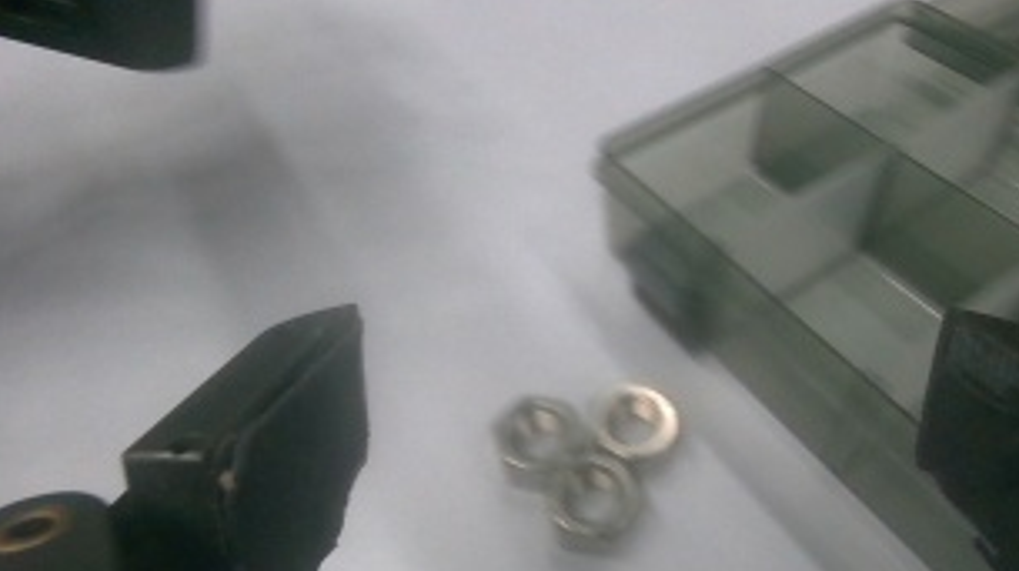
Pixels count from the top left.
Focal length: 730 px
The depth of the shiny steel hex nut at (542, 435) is 7.5 in.
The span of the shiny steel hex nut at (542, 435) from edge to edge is 0.9 in.
